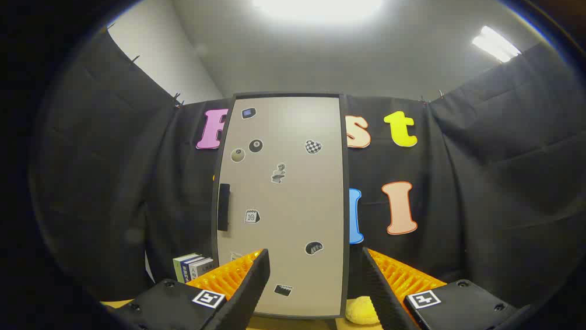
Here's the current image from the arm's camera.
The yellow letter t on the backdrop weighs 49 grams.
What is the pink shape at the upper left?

It is a pink letter F on the dark backdrop.

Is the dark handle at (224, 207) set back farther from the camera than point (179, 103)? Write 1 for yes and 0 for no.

0

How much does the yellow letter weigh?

49 grams

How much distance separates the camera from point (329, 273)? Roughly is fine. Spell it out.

sixteen inches

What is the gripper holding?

Nothing, it looks empty.

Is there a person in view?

No, nobody is visible.

